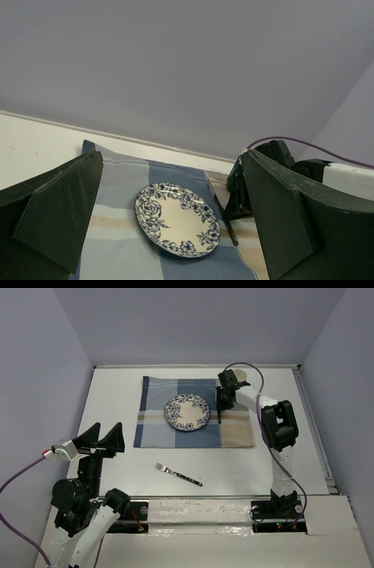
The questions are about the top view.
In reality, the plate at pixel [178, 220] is 21.6 cm wide.
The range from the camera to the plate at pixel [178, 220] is 61.1 cm.
